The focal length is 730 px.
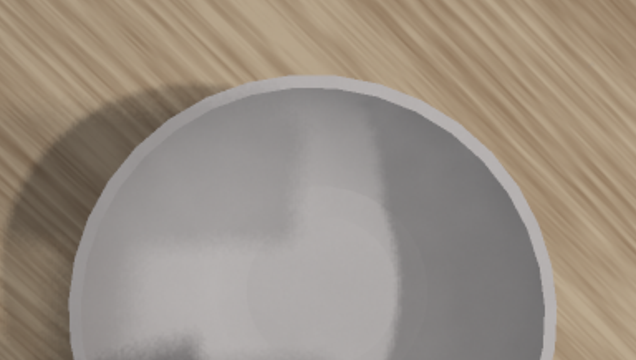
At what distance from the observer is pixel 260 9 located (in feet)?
0.747

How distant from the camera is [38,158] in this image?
0.763 ft

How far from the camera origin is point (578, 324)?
0.224m

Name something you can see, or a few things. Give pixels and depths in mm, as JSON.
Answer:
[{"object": "bowl", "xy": [312, 314], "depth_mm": 225}]

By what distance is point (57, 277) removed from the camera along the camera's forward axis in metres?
0.233

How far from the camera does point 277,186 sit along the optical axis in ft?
0.726
